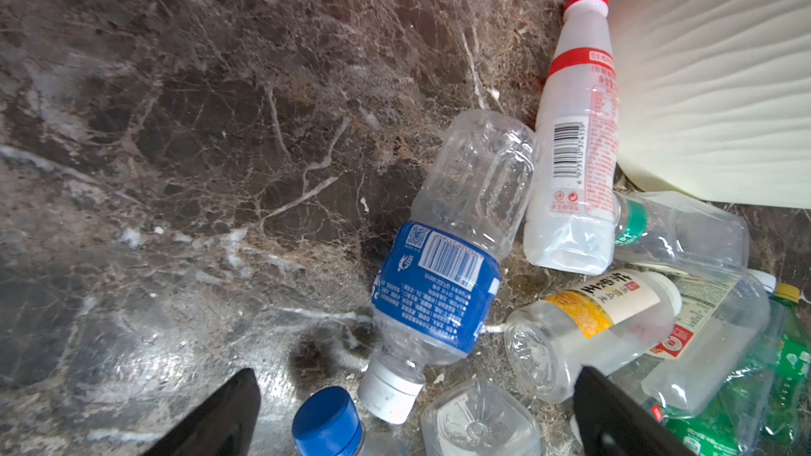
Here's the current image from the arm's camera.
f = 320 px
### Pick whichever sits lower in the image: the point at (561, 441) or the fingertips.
The point at (561, 441) is lower in the image.

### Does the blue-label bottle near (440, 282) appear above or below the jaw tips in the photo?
In the photo, the blue-label bottle near (440, 282) is above the jaw tips.

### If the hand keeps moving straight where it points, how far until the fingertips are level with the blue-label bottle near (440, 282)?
60 mm.

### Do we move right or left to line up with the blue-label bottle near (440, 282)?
Going by the photo, right.

